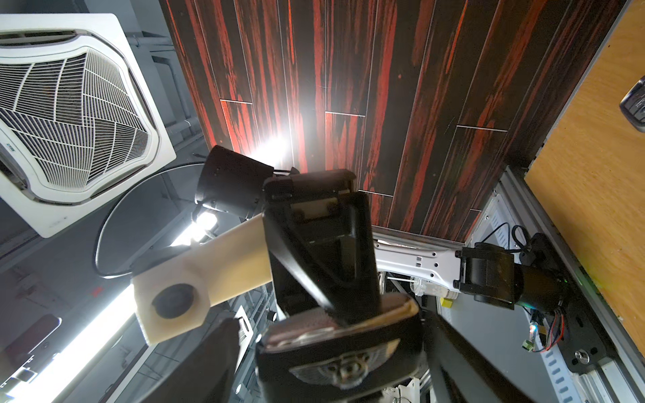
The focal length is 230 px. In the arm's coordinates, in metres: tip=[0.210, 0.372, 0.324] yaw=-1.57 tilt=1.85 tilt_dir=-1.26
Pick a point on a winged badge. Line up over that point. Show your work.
Winged badge: pixel (343, 372)
Going straight down, the gripper lands at: (328, 328)
Offset right in the image ≈ -0.013 m (measured in the arm's xy plane; from this camera angle, the point appears right of the landing spot)
Offset up in the image ≈ -0.008 m
Image right, in the arm's axes = (cos(yaw), sin(yaw)) = (cos(-1.57), sin(-1.57)) = (0.001, -1.000)
Image up, in the arm's axes = (-sin(yaw), cos(yaw)) = (1.000, 0.001)
Move = offset right · image right + offset up · image up = -0.013 · (0.001, -1.000) + (-0.008) · (1.000, 0.001) = (-0.008, 0.013) m
Goal = tip + move = (0.210, 0.372) + (-0.008, 0.013) = (0.202, 0.385) m
Distance to move = √((-0.008)² + 0.013²) = 0.015 m
Lined up before moving (within 0.02 m)? 0.015 < 0.02, so yes
